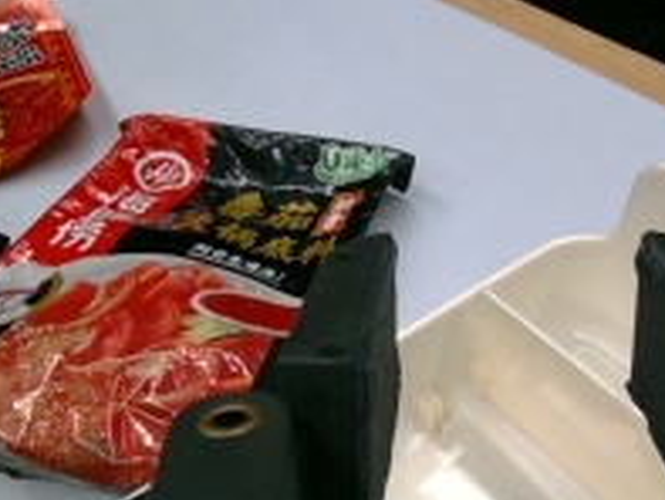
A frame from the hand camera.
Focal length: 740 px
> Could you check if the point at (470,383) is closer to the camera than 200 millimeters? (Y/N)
N
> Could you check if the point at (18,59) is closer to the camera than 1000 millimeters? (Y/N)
Y
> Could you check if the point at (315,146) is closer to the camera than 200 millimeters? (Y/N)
N
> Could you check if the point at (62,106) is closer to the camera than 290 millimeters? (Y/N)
N
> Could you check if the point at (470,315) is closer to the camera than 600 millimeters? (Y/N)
Y
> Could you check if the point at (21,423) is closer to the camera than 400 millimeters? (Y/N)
Y
